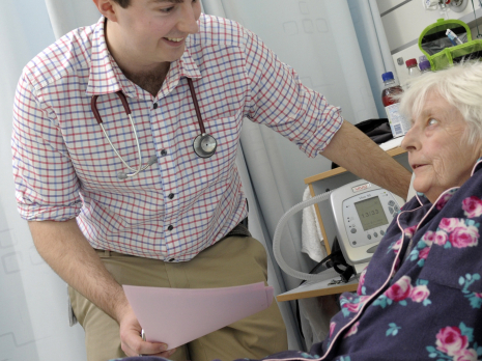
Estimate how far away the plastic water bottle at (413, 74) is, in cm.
214.1
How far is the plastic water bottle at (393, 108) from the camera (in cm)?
195.7
